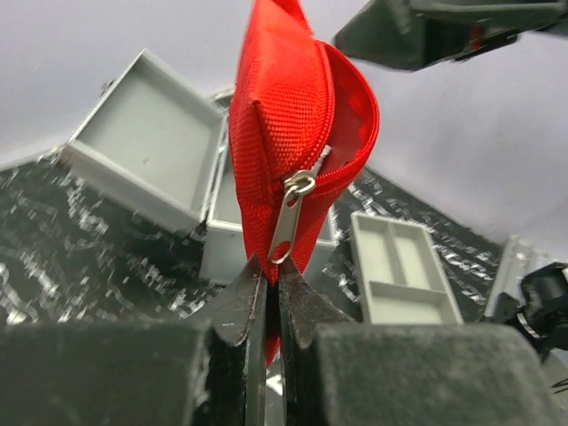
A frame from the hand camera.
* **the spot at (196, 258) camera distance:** 20 in
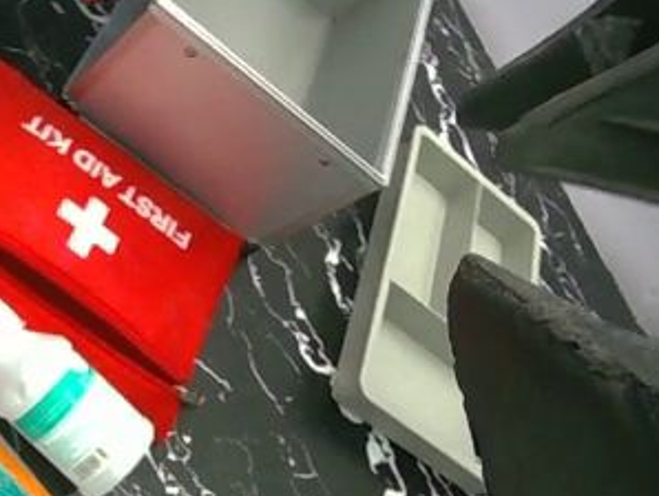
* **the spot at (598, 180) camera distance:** 12 in
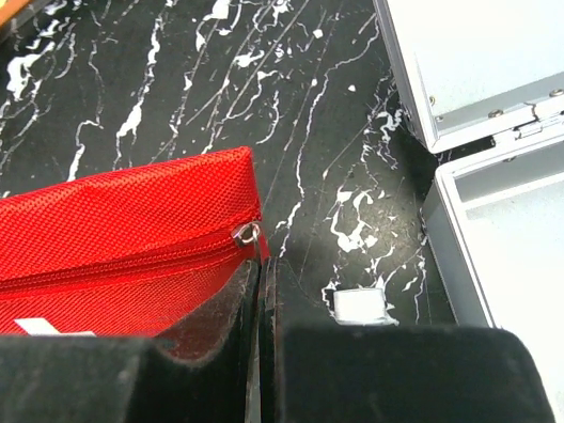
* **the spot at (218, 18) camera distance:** 12 in
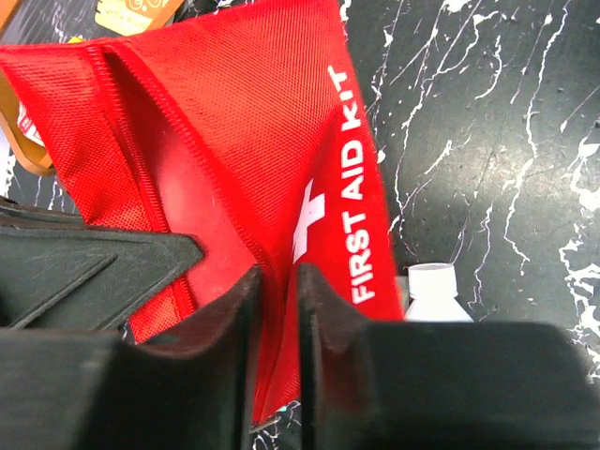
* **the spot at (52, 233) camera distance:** 5 in
